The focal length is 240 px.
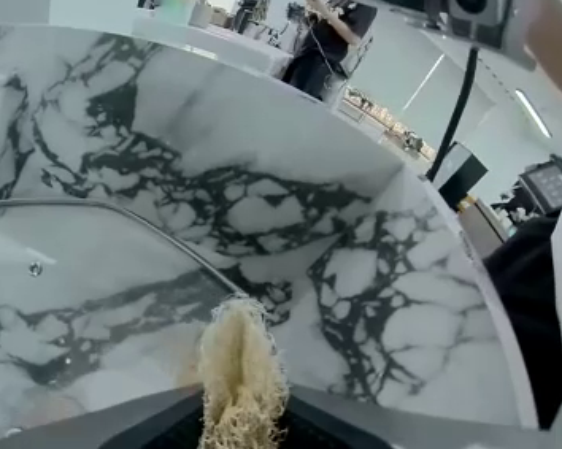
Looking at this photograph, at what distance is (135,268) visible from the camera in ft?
0.601

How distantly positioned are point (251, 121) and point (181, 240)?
0.448ft

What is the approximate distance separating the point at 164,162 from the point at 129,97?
0.188 feet

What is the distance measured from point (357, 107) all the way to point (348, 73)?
236.8 cm

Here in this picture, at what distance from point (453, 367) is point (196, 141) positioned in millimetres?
198

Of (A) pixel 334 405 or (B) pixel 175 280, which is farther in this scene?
(B) pixel 175 280

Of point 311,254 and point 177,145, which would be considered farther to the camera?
point 311,254

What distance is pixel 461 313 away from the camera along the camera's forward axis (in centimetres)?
8.2

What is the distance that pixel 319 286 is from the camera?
0.656 ft

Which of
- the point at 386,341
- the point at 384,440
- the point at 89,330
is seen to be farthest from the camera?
the point at 89,330

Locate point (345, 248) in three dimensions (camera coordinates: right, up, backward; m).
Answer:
(0.052, -0.018, -0.194)

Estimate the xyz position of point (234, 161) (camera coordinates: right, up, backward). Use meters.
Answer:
(-0.034, 0.049, -0.180)

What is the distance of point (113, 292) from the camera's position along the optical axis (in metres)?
0.159

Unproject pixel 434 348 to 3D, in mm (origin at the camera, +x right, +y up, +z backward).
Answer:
(65, -48, -84)

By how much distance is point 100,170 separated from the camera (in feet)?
0.614

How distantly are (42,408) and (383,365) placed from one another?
209mm

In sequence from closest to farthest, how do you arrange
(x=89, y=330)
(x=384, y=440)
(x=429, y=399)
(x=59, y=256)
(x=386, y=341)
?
(x=384, y=440) → (x=429, y=399) → (x=386, y=341) → (x=89, y=330) → (x=59, y=256)

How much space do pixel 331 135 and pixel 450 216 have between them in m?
0.089

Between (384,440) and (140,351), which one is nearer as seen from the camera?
(384,440)

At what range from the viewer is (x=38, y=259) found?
0.142 metres

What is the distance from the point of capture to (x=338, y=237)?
21.1cm

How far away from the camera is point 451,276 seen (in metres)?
0.095

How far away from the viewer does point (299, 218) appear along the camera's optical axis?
0.674 ft
